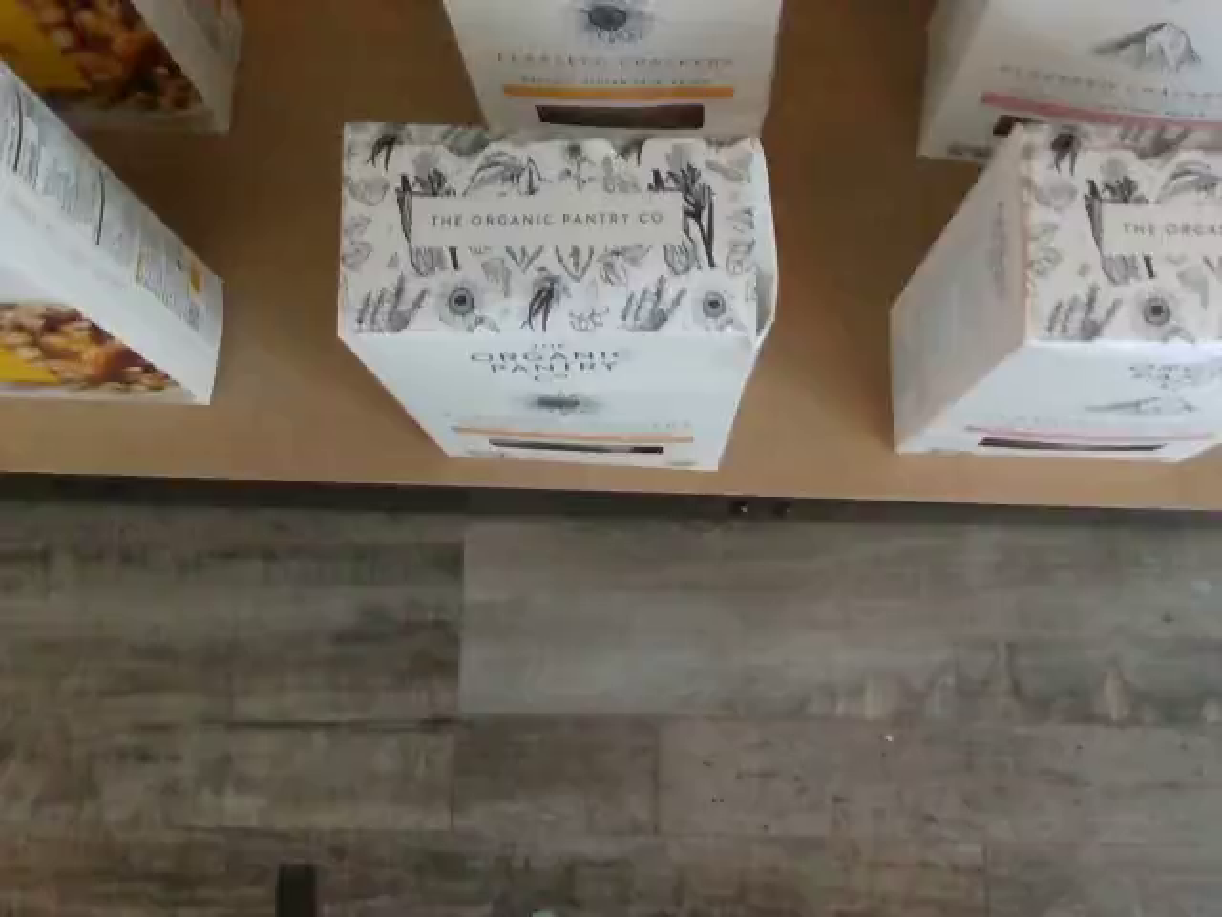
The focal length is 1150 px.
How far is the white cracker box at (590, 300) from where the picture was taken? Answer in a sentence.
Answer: The depth of the white cracker box at (590, 300) is 322 millimeters.
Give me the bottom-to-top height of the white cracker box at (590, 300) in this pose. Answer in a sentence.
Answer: In this pose, the height of the white cracker box at (590, 300) is 192 millimeters.
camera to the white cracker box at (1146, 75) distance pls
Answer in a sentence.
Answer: Relative to the camera, the white cracker box at (1146, 75) sits at a depth of 427 millimeters.
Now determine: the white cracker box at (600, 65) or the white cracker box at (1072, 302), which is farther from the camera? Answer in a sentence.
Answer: Comparing how far the white cracker box at (600, 65) and the white cracker box at (1072, 302) are from the camera, the farther is the white cracker box at (600, 65).
